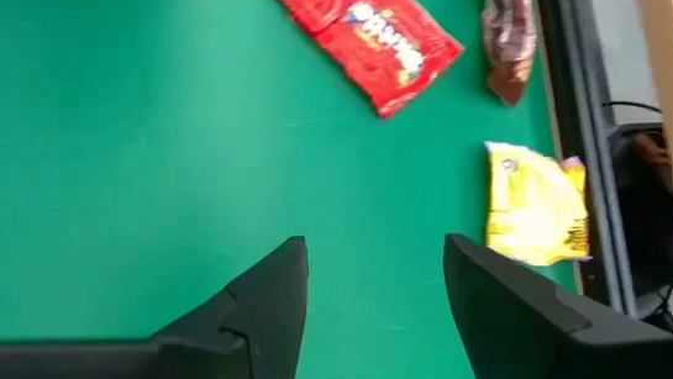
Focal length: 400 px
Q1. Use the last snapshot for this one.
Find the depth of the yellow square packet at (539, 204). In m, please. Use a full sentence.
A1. The yellow square packet at (539, 204) sits 0.245 meters from the camera.

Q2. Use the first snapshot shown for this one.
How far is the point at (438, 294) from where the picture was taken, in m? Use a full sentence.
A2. Seen from the camera, the point at (438, 294) lies at a depth of 0.227 meters.

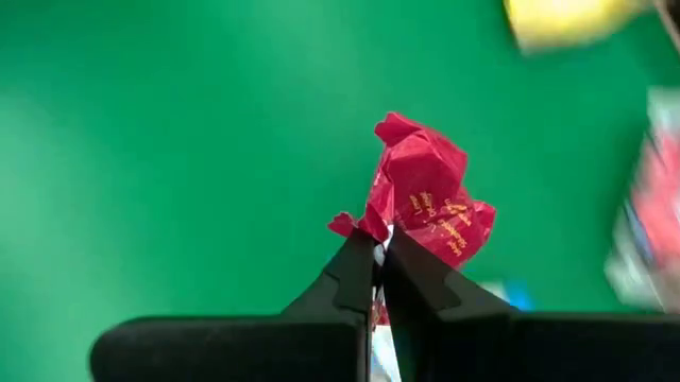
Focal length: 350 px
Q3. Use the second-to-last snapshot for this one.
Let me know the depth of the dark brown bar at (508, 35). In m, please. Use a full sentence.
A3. Looking through the camera, the dark brown bar at (508, 35) is about 0.250 meters away.

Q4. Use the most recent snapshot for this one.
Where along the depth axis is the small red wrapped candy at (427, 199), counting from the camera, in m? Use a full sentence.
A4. The distance from the camera to the small red wrapped candy at (427, 199) comes out to 0.115 meters.

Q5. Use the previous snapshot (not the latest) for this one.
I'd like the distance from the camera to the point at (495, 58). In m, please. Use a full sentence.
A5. The range from the camera to the point at (495, 58) is 0.252 meters.

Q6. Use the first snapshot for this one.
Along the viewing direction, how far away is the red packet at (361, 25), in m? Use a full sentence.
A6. From the look of it, the red packet at (361, 25) is 0.233 meters from the camera.

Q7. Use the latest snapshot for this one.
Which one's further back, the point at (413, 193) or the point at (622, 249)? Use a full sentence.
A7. Of the point at (413, 193) and the point at (622, 249), the one farther from the camera is the point at (622, 249).

